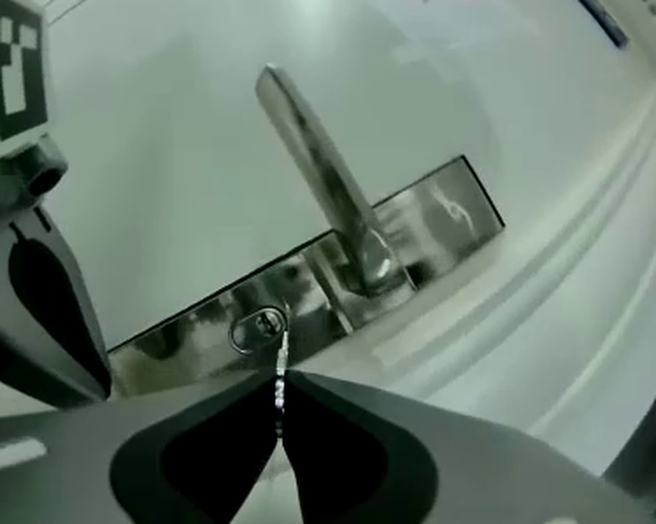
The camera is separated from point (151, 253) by 17.3 centimetres.
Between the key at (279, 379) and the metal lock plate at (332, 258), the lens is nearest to the key.
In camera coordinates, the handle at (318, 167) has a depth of 12.0 centimetres.
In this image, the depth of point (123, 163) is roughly 17.0 centimetres.
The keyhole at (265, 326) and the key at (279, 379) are 7.1 centimetres apart.
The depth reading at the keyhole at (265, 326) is 16.9 centimetres.
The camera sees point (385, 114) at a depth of 19.8 centimetres.
